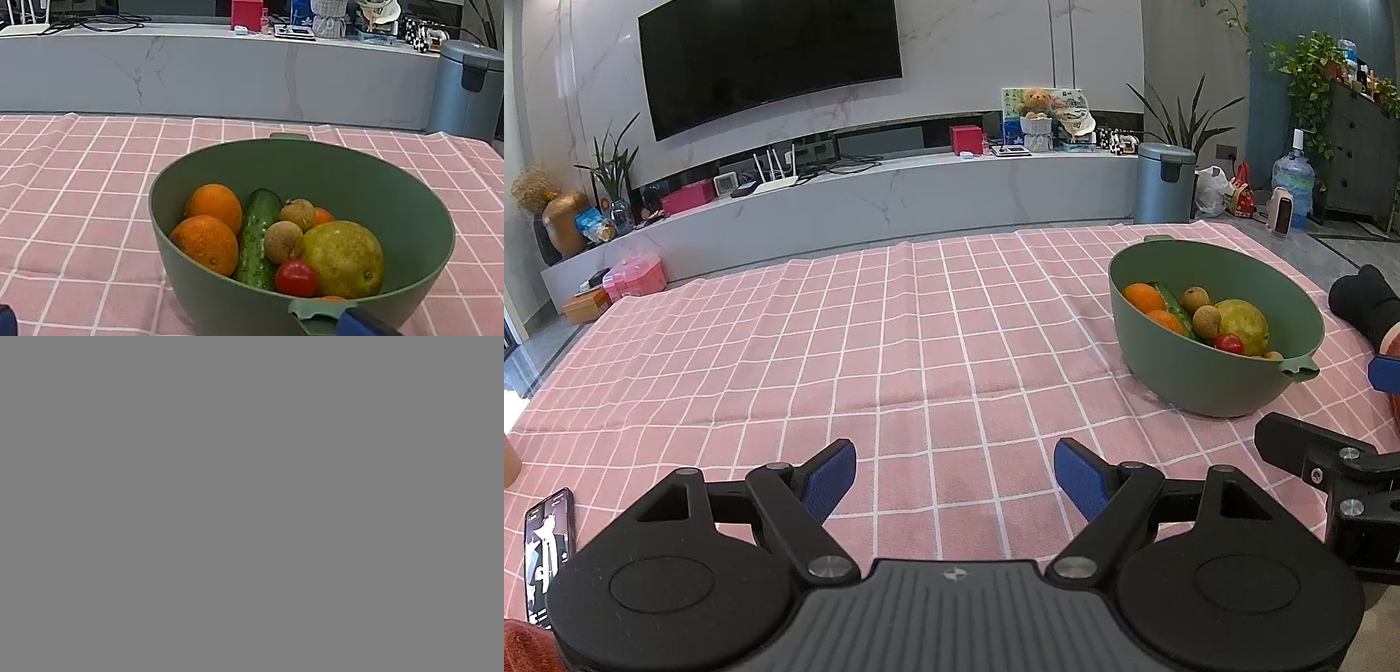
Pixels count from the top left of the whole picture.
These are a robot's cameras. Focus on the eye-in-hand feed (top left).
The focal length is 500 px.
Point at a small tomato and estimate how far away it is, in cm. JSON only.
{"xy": [295, 276], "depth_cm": 28.8}
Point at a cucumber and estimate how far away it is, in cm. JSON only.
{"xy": [257, 238], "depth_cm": 33.2}
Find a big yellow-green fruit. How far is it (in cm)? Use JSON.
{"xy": [344, 259], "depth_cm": 29.4}
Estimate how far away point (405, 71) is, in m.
1.661
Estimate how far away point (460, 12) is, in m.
1.759
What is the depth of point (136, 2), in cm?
193.3
